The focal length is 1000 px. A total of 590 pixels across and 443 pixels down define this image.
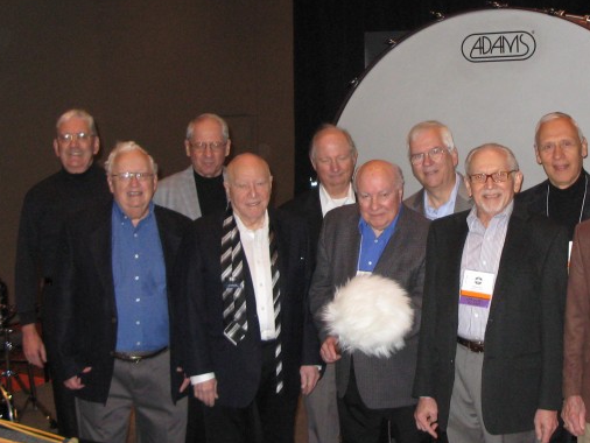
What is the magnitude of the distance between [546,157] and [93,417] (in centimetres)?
200

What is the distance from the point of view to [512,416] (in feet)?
10.0

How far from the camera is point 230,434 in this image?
12.1 ft

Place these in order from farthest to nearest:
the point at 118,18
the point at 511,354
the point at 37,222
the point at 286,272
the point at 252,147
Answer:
the point at 252,147 > the point at 118,18 > the point at 37,222 > the point at 286,272 > the point at 511,354

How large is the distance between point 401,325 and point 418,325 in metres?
0.15

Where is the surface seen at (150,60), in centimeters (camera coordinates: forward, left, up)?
(862, 122, 138)

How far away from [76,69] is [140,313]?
4.53 metres

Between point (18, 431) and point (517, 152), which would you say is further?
point (517, 152)

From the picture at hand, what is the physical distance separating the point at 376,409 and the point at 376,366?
7.0 inches

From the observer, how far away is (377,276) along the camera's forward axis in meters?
3.45

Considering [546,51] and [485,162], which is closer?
[485,162]

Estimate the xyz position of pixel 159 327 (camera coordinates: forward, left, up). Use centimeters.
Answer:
(382, 51, -39)

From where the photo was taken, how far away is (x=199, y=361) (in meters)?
3.61

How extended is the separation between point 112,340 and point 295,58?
6.18 meters

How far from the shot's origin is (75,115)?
4.48 m

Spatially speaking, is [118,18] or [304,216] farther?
[118,18]

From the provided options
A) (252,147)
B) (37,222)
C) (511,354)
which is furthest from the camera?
(252,147)

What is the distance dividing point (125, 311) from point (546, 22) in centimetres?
251

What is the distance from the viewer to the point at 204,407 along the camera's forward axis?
12.2 feet

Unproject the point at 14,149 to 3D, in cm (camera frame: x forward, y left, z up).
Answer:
(744, 203, 52)

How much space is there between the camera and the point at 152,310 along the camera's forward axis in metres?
3.80

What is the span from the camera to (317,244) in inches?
150

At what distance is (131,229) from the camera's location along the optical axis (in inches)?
150
